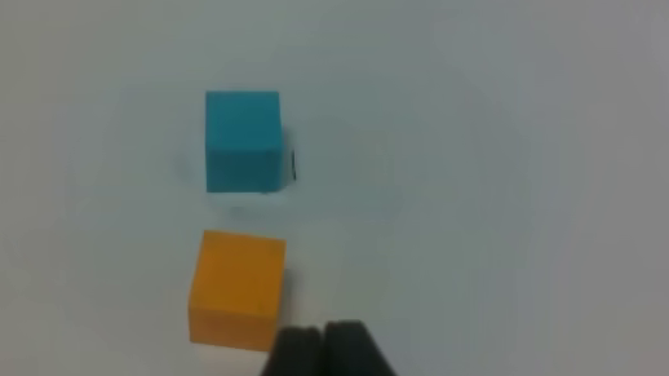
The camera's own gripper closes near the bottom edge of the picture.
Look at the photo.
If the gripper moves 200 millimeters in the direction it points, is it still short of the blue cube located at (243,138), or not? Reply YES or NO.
YES

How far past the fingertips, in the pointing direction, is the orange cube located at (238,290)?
208 millimeters

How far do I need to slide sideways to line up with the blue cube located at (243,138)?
25 millimeters left

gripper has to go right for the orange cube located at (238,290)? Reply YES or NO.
NO

